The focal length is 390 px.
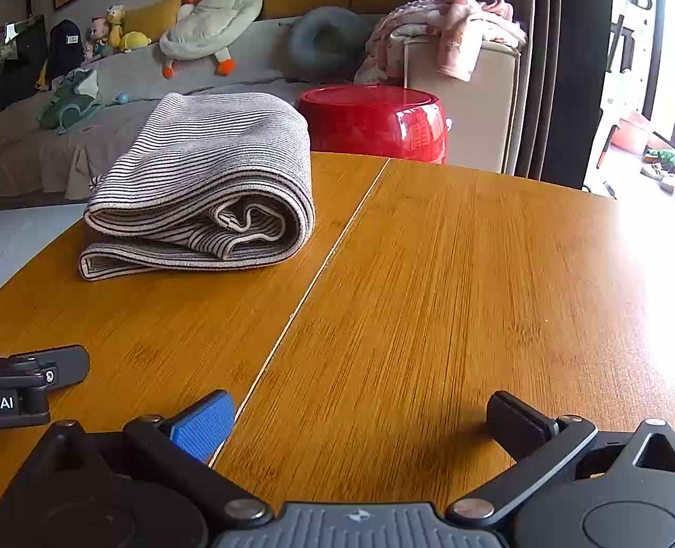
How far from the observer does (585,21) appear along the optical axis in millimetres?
845

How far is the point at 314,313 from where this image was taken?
20.3 cm

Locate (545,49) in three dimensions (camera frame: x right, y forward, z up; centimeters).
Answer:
(50.8, 75.6, 58.0)

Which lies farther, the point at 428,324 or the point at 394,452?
the point at 428,324

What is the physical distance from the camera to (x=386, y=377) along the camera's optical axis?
0.167m

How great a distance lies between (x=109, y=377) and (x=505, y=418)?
7.17 inches

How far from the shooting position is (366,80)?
861 mm

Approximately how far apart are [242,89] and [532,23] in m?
0.969

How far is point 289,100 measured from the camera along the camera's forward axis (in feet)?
3.391

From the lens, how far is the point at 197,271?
240 mm

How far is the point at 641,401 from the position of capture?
0.140 m

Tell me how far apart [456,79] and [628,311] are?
0.656 metres

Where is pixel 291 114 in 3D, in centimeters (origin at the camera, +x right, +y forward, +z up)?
(-4.0, 30.9, 13.5)

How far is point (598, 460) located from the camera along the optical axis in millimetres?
74

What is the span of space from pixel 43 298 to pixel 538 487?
1.011 ft

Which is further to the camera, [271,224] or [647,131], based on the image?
[647,131]

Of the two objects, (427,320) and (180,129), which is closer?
(427,320)

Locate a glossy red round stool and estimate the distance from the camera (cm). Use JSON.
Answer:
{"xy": [375, 118], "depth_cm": 51.1}
